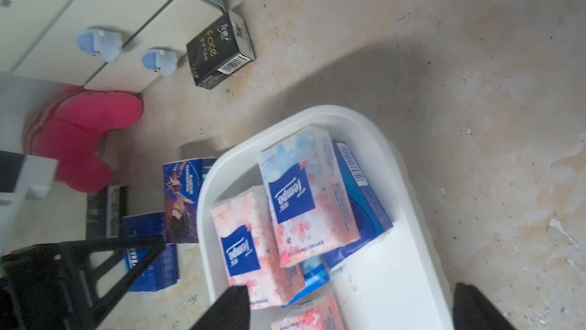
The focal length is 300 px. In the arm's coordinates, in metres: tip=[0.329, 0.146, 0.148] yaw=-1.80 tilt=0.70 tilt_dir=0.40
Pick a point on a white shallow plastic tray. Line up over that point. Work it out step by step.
White shallow plastic tray: at (389, 286)
Going straight down, the gripper lands at: (424, 224)
Error right in the picture ≈ -0.025 m
Error up in the picture ≈ -0.045 m
Picture right, in the arm's axes = (cos(yaw), sin(yaw)) = (cos(-1.80), sin(-1.80)) = (-0.227, -0.974)
Picture up, in the arm's axes = (-sin(yaw), cos(yaw)) = (0.974, -0.227)
Move = error right * picture right + error up * picture up = -0.025 * (-0.227, -0.974) + (-0.045) * (0.974, -0.227) = (-0.038, 0.035) m
New position = tip + move = (0.329, 0.146) + (-0.038, 0.035) = (0.291, 0.181) m
Distance to move = sqrt((-0.038)^2 + 0.035^2) = 0.052 m
Already lined up (within 0.02 m)? 0.052 >= 0.02, so no
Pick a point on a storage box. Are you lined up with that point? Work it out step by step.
Storage box: at (220, 51)
Going straight down, the gripper lands at: (424, 224)
Error right in the picture ≈ -0.181 m
Error up in the picture ≈ 0.137 m
Picture right, in the arm's axes = (cos(yaw), sin(yaw)) = (cos(-1.80), sin(-1.80)) = (-0.227, -0.974)
Picture up, in the arm's axes = (-sin(yaw), cos(yaw)) = (0.974, -0.227)
Move = error right * picture right + error up * picture up = -0.181 * (-0.227, -0.974) + 0.137 * (0.974, -0.227) = (0.175, 0.145) m
New position = tip + move = (0.329, 0.146) + (0.175, 0.145) = (0.504, 0.291) m
Distance to move = sqrt(0.175^2 + 0.145^2) = 0.227 m
Lined up (within 0.02 m)? 0.227 >= 0.02, so no
